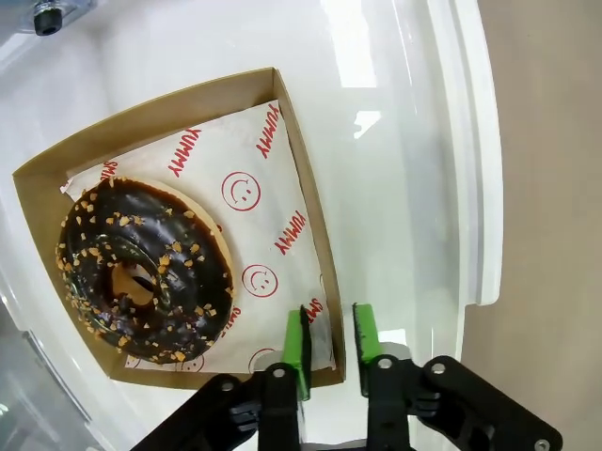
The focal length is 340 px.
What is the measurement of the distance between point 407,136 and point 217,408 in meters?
0.118

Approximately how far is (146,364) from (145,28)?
172 mm

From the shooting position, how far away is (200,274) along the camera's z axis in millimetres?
132

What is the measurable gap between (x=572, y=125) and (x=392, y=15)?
0.341 ft

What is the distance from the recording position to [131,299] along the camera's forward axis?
0.146 metres

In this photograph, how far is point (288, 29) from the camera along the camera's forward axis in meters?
0.117

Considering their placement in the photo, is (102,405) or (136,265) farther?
(102,405)

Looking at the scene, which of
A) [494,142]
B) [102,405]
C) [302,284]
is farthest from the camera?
[102,405]

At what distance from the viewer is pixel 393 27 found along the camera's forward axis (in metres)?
0.111

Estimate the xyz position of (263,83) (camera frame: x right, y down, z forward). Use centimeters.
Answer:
(-1.3, -5.4, 11.8)

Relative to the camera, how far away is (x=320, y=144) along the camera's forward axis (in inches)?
5.30

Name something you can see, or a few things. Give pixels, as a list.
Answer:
- chocolate-glazed donut [144, 272]

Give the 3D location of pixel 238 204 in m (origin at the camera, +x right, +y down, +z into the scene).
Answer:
(-0.027, -0.011, 0.147)

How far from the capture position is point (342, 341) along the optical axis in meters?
0.146

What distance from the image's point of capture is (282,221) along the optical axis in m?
0.147

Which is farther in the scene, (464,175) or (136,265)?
(136,265)

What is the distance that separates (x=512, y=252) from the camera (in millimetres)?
150

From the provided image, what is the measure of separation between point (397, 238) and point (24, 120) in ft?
0.692
